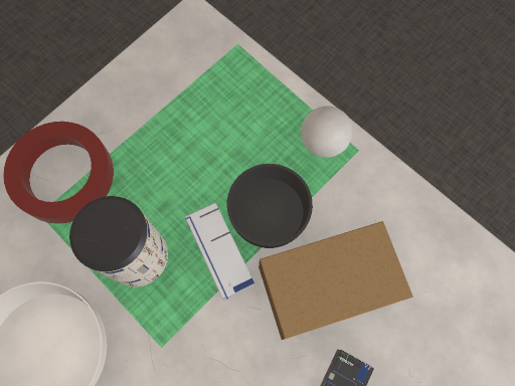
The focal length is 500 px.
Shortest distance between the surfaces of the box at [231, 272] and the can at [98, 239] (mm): 30
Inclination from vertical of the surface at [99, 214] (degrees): 90
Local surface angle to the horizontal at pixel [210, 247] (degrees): 0
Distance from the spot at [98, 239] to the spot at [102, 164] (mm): 147
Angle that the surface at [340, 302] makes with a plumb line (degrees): 90
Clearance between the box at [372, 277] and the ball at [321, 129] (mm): 89
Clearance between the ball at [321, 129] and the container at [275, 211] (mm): 34
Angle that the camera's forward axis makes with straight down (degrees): 17
